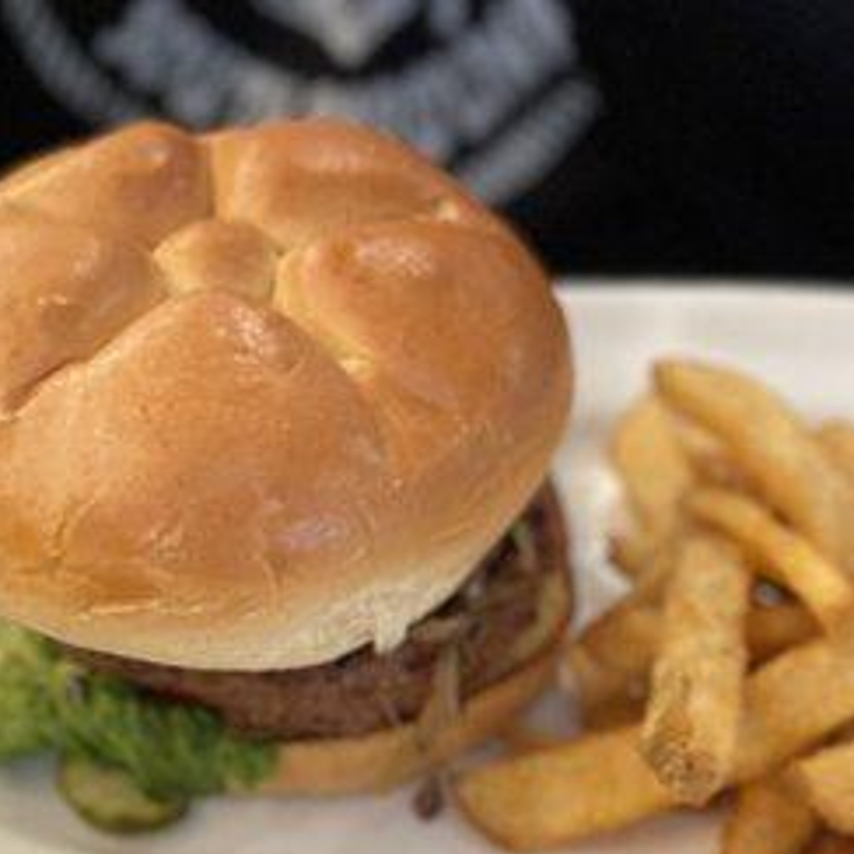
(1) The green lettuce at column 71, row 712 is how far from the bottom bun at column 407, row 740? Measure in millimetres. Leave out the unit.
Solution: 55
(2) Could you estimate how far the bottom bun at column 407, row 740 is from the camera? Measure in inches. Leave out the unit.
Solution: 16.2
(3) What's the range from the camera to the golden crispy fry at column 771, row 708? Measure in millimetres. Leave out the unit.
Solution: 388
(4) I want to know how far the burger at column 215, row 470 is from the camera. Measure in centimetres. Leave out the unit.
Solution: 36.1
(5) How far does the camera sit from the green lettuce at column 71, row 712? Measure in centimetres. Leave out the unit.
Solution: 40.8
